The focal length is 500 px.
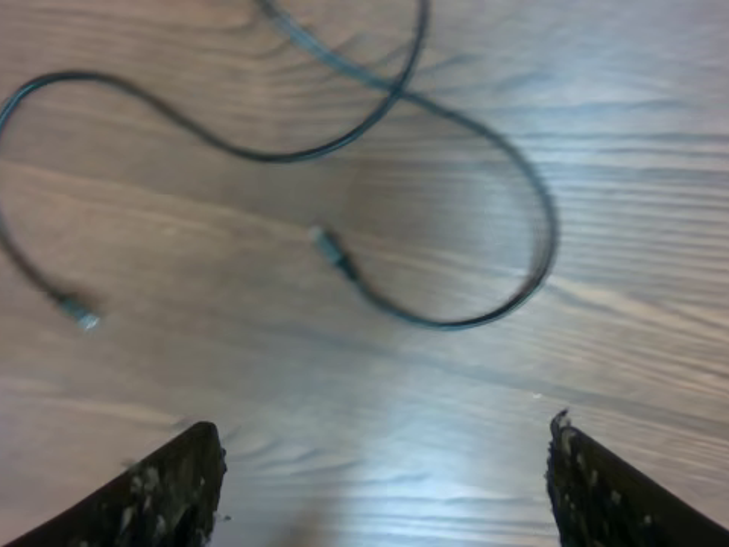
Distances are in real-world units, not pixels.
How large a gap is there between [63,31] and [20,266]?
6.47 inches

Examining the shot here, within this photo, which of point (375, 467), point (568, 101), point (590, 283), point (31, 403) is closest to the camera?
point (568, 101)

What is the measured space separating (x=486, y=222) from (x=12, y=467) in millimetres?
414

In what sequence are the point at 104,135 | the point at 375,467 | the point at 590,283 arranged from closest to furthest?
the point at 590,283, the point at 104,135, the point at 375,467

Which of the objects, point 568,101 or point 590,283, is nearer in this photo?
point 568,101

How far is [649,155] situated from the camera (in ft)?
0.951

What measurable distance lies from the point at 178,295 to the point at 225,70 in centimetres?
15.4

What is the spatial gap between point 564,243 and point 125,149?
0.293m

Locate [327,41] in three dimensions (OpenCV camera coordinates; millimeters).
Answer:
(-22, -141, 302)

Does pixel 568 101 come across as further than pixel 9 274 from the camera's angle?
No

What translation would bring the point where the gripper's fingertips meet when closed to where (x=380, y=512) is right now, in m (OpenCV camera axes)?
(0.009, 0.146, 0.274)

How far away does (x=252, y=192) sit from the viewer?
328 mm

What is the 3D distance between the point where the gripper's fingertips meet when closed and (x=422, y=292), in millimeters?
236

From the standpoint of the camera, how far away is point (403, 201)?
31.6 cm

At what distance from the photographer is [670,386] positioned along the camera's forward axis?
318 millimetres

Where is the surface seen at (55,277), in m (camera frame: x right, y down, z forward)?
(-0.220, 0.003, 0.361)

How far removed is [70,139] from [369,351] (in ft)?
0.808

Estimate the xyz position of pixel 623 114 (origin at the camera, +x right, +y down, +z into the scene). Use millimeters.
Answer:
(155, -95, 287)

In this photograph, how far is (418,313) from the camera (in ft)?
1.086

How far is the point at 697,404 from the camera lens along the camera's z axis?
318 millimetres

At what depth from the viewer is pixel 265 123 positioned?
0.317 meters

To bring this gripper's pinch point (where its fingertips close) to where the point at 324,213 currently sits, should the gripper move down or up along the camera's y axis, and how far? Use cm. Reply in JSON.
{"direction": "up", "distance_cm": 7.3}

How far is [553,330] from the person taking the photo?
32.1cm

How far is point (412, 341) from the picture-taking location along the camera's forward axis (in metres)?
0.336

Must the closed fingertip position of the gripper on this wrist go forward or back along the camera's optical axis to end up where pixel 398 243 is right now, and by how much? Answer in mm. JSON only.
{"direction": "forward", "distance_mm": 227}

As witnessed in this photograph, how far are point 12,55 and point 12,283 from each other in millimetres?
156

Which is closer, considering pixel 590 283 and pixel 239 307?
pixel 590 283
